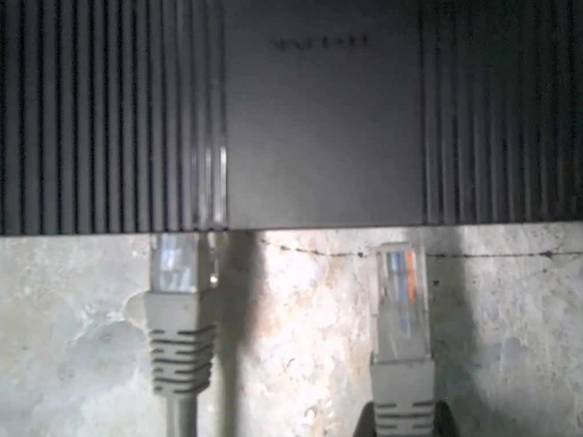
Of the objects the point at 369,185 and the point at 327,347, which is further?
the point at 327,347

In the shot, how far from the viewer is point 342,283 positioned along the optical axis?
10.1cm

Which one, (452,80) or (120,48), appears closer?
(452,80)

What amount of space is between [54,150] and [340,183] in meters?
0.063

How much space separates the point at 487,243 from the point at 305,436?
0.216ft

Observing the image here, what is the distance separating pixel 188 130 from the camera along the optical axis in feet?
0.298

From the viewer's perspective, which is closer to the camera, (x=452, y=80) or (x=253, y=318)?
(x=452, y=80)

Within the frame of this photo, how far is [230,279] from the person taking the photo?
11.2 cm

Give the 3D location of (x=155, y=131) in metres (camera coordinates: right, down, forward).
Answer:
(-0.027, -0.018, 0.093)

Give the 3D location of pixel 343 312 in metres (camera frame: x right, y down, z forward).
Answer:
(0.014, 0.023, 0.101)

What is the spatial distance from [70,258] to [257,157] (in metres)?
0.071

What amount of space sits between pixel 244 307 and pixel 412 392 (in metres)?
0.051

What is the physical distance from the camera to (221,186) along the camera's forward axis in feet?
0.290

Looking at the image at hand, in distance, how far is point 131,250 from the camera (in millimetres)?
123

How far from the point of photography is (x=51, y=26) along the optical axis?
0.336ft

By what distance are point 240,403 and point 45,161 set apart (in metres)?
0.070

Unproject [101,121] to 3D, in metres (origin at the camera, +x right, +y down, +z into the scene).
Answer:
(-0.038, -0.020, 0.097)

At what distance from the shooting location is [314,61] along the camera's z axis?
0.266ft

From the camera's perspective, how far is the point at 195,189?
0.297 ft

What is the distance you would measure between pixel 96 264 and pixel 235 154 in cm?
6.0

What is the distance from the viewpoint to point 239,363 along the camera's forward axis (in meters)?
0.111
